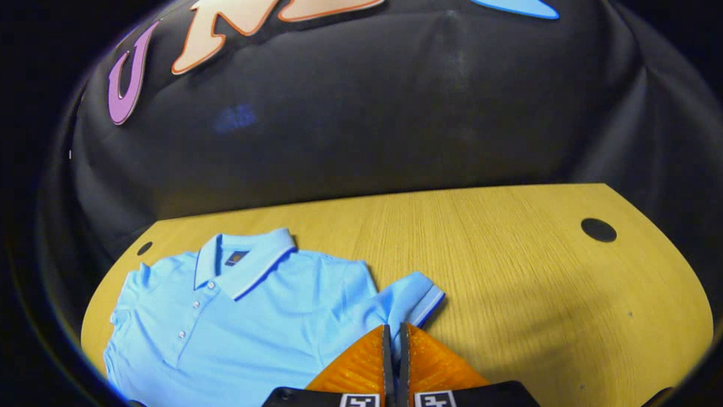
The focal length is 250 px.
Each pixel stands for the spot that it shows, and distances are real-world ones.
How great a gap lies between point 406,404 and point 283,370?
13.4 cm

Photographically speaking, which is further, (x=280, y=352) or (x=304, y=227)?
(x=304, y=227)

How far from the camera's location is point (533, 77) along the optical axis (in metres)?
0.234

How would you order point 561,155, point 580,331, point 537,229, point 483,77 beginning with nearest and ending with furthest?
point 580,331, point 537,229, point 483,77, point 561,155

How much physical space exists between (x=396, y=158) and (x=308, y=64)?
21.2 cm

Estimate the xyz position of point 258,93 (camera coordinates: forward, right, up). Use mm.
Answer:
(307, -166, 194)

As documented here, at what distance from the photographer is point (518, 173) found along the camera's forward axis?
33.4 centimetres

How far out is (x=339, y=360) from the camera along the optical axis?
0.295 ft

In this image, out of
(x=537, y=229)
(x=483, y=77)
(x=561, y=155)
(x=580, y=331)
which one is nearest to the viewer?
(x=580, y=331)

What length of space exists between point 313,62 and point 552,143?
0.399 meters

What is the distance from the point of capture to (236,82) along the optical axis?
294mm

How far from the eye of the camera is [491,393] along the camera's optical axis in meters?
0.046

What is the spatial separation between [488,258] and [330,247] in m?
0.185

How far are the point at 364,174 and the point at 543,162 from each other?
308mm

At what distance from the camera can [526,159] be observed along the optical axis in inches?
12.49

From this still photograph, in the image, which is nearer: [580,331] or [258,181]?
[580,331]

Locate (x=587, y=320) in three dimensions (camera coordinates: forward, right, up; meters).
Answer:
(0.107, 0.188, -0.109)

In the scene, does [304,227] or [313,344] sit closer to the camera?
[313,344]

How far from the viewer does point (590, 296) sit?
0.411 feet

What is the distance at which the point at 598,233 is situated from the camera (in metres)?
0.186

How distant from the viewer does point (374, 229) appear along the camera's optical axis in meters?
0.301

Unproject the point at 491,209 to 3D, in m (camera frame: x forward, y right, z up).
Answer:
(0.288, 0.176, -0.006)

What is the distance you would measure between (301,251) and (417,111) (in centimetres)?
26.4
